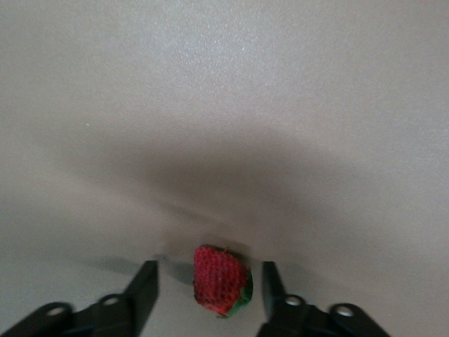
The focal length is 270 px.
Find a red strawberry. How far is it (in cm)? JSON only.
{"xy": [223, 280], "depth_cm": 13.7}
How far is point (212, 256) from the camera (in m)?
0.14
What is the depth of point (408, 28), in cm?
12.9
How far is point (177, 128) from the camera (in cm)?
14.0
